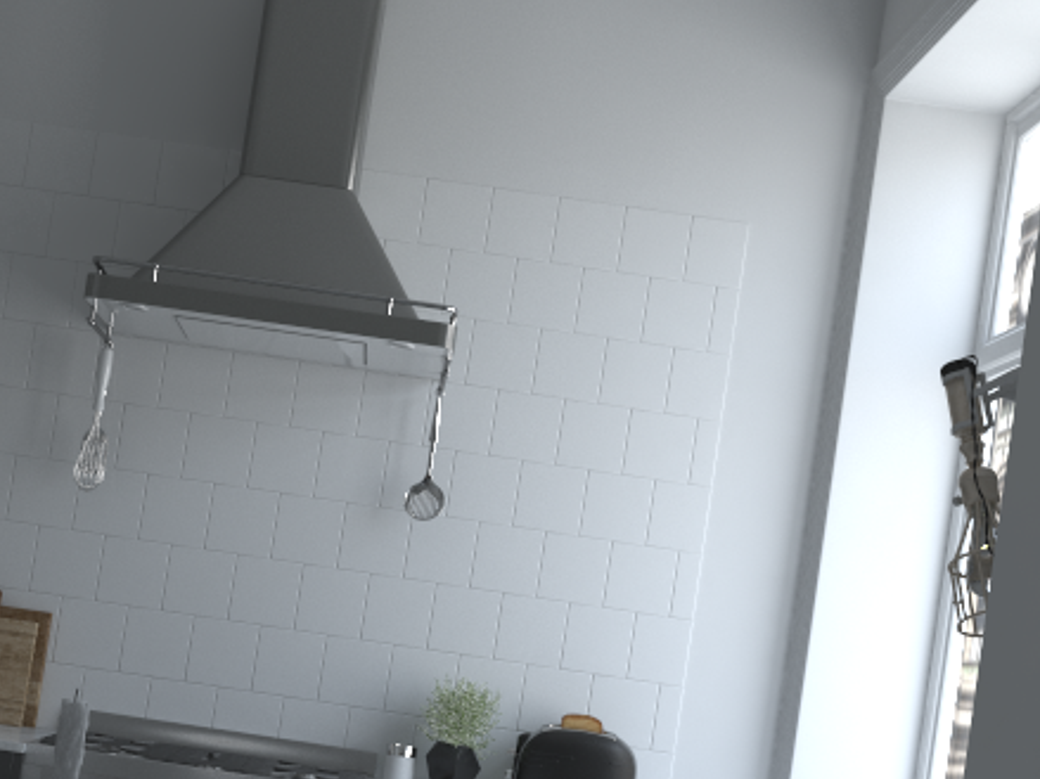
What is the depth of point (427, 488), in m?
5.130
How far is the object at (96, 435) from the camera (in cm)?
517.2
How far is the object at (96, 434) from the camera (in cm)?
513.9
